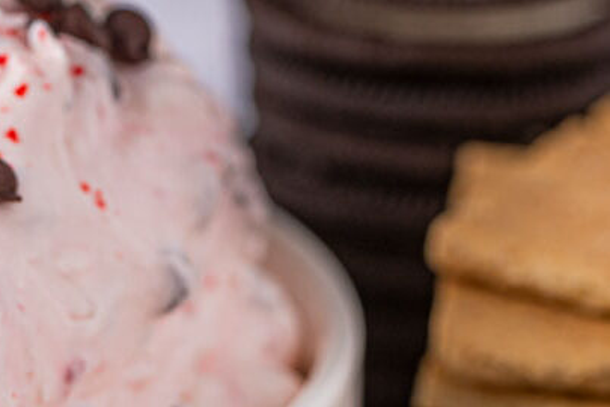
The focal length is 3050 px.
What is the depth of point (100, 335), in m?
0.250
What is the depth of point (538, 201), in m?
0.293
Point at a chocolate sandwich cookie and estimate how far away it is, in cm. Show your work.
Location: (354, 149)
Edge pixels: (258, 134), (452, 163)
Size in the image = √((452 − 258)² + (163 − 134)²) = 196 px
True size ≈ 2.1 cm
Depth = focal length × true size / size in the image = 3050 × 2.1 / 196 = 32.7 cm
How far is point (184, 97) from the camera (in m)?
0.271
